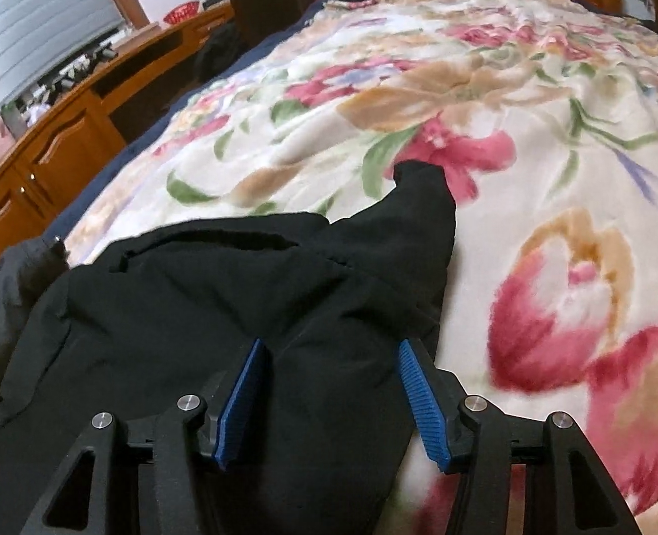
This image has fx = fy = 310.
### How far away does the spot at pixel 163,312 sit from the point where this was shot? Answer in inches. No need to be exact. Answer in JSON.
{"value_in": 6}

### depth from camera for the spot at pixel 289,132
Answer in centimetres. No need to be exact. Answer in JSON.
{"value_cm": 30}

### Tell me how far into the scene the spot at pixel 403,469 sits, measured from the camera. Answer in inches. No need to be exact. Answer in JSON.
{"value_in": 4}

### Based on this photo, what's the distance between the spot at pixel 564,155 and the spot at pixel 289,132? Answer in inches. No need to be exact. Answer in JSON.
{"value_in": 10}

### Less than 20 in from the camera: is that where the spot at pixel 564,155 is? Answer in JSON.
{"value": true}

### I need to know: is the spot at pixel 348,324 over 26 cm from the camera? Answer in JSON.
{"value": false}

